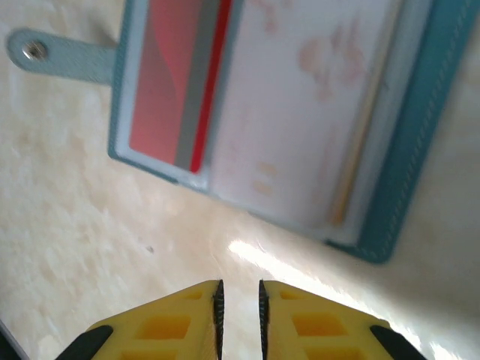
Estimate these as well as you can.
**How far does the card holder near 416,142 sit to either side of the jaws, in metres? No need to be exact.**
0.06 m right

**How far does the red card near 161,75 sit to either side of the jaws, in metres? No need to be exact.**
0.04 m left

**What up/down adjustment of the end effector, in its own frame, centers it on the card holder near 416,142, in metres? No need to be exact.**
0.04 m up

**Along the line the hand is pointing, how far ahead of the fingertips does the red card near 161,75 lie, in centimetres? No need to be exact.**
8 cm

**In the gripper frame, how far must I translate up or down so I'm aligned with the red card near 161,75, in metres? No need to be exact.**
0.06 m up

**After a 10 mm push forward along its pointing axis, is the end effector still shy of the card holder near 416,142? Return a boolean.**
true

